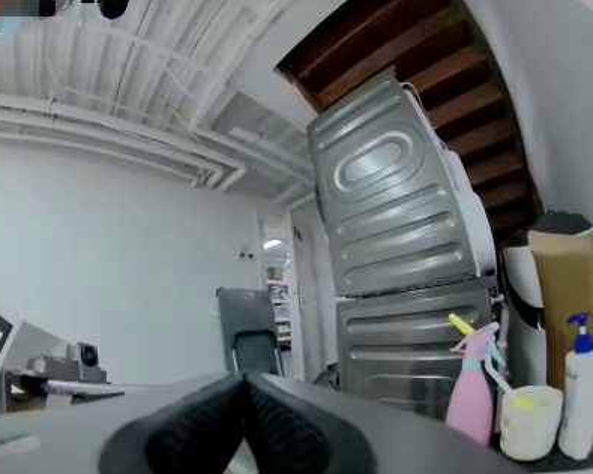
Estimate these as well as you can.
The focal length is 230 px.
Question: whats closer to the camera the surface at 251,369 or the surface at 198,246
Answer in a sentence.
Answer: Weighing the surface at 251,369 against the surface at 198,246 for camera distance, the nearer is the surface at 251,369.

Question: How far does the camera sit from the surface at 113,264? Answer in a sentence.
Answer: The camera sees the surface at 113,264 at a depth of 4.6 ft.

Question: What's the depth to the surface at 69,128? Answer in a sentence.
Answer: From the viewpoint of this photo, the surface at 69,128 is 3.8 ft away.

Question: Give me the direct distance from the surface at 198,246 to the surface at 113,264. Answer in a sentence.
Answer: The surface at 113,264 lies at a distance from the surface at 198,246 of about 2.7 ft.

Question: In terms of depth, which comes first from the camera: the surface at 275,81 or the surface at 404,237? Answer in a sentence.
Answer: Comparing the surface at 275,81 and the surface at 404,237, the smaller distance from the camera belongs to the surface at 404,237.

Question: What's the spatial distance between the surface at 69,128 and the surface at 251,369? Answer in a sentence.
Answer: The surface at 251,369 lies at a distance from the surface at 69,128 of about 8.3 ft.

